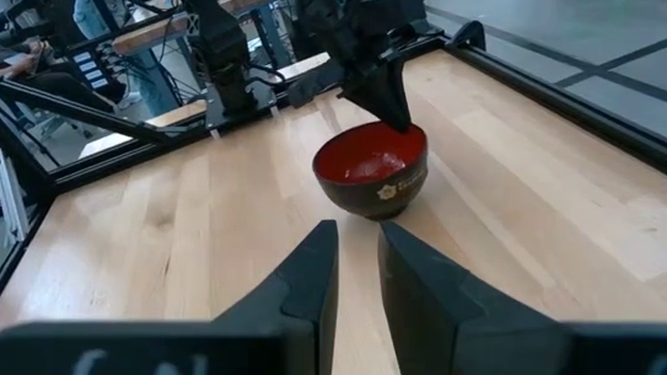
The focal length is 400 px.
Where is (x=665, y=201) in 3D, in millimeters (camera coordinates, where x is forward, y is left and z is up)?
(335, -278, -11)

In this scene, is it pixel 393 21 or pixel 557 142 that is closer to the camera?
pixel 393 21

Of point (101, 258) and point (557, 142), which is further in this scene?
point (101, 258)

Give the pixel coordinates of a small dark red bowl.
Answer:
[372, 175]

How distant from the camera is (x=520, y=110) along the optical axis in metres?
0.494

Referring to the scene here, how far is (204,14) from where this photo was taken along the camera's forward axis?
0.567 m

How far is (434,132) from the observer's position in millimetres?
508

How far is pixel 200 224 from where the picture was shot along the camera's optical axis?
1.610 ft

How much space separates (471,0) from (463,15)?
403 mm

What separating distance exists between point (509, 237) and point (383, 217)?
0.383 ft

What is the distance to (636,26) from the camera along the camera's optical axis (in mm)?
2577

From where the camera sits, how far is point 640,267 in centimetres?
29.7

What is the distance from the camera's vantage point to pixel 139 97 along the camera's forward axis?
6.951ft

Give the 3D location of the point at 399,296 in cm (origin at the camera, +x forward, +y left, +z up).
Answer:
(9.0, -1.5, -2.5)

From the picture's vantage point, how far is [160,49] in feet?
6.538

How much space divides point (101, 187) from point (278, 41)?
1.974 m

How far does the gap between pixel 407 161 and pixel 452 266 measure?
350 mm

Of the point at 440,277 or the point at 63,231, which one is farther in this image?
the point at 63,231
